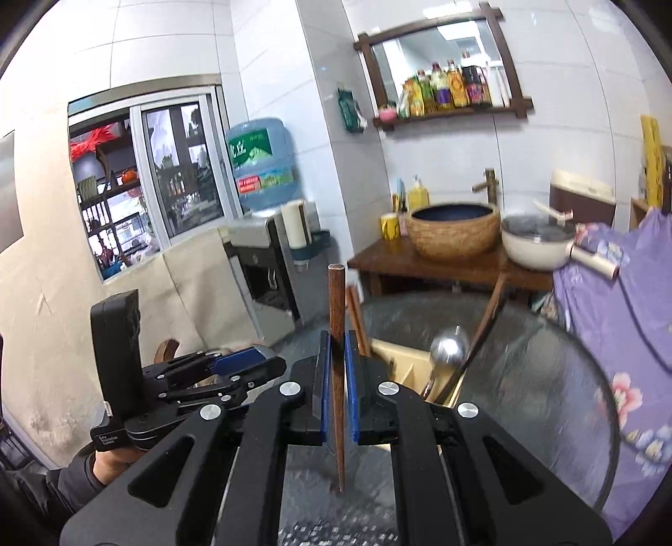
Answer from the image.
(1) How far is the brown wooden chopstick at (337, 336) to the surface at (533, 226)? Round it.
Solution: approx. 84cm
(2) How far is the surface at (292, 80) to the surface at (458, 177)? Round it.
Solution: approx. 87cm
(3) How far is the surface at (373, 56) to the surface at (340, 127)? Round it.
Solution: approx. 51cm
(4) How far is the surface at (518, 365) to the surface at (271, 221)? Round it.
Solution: approx. 91cm
